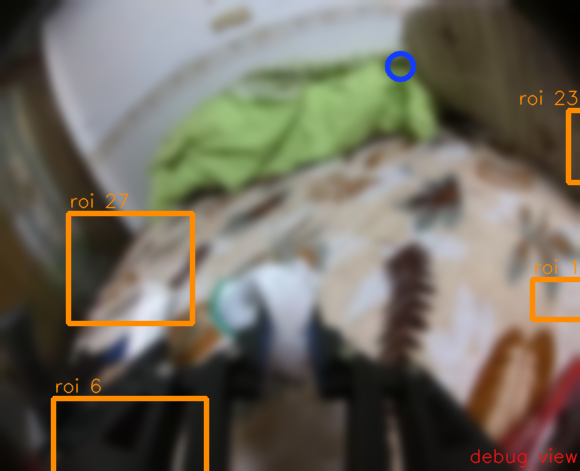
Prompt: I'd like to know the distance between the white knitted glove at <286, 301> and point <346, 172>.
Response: 17.0 inches

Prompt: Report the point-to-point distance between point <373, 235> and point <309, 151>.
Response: 15.7 inches

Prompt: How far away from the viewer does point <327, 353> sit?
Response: 3.0 inches

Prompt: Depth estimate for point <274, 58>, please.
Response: 26.1 inches

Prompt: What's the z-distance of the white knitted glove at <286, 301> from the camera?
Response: 4.3 inches

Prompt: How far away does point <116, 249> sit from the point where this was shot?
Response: 37.4 inches

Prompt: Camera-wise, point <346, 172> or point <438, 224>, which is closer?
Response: point <438, 224>

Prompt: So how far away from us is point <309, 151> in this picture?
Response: 22.8 inches

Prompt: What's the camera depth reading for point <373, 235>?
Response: 11.0 inches

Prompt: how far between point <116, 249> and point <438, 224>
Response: 52.1 inches

